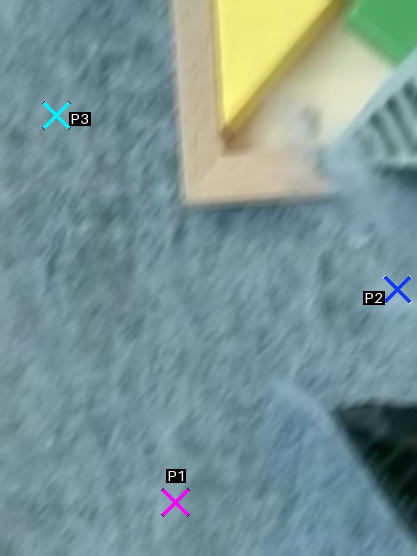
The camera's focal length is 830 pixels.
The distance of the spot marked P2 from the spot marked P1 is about 7 cm.
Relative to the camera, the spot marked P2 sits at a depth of 18 cm.
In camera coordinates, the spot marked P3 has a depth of 20 cm.
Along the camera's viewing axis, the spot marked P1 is 19 cm out.
